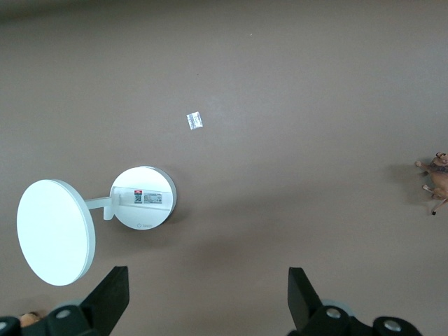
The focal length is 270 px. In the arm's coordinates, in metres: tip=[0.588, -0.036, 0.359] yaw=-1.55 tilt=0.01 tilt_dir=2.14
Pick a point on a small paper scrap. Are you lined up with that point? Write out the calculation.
Small paper scrap: pixel (194, 120)
Going straight down, the gripper lands at: (222, 185)
Offset right in the image: about -0.050 m
Offset up in the image: about 0.126 m
Image right, in the arm's axes = (cos(yaw), sin(yaw)) = (cos(-1.55), sin(-1.55)) = (0.021, -1.000)
Image up, in the arm's axes = (-sin(yaw), cos(yaw)) = (1.000, 0.021)
Move = offset right * image right + offset up * image up = -0.050 * (0.021, -1.000) + 0.126 * (1.000, 0.021) = (0.125, 0.053) m
Goal = tip + move = (0.588, -0.036) + (0.125, 0.053) = (0.713, 0.017) m
Distance to move = sqrt(0.125^2 + 0.053^2) = 0.136 m
Lined up (within 0.02 m)? 0.136 >= 0.02, so no
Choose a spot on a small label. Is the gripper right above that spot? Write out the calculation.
Small label: pixel (155, 199)
Going straight down, the gripper lands at: (222, 185)
Offset right in the image: about -0.125 m
Offset up in the image: about -0.018 m
Image right, in the arm's axes = (cos(yaw), sin(yaw)) = (cos(-1.55), sin(-1.55)) = (0.021, -1.000)
Image up, in the arm's axes = (-sin(yaw), cos(yaw)) = (1.000, 0.021)
Move = offset right * image right + offset up * image up = -0.125 * (0.021, -1.000) + (-0.018) * (1.000, 0.021) = (-0.021, 0.125) m
Goal = tip + move = (0.588, -0.036) + (-0.021, 0.125) = (0.567, 0.089) m
Distance to move = sqrt((-0.021)^2 + 0.125^2) = 0.127 m
Lined up (within 0.02 m)? 0.127 >= 0.02, so no
